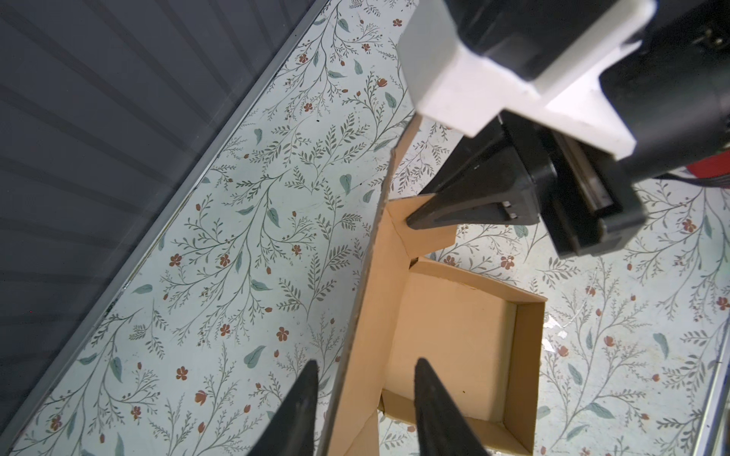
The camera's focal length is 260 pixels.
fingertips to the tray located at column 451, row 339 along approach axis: 0.154 metres
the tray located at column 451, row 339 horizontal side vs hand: right
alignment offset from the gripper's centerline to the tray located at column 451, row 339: right: 0.103 metres, then down: 0.162 metres
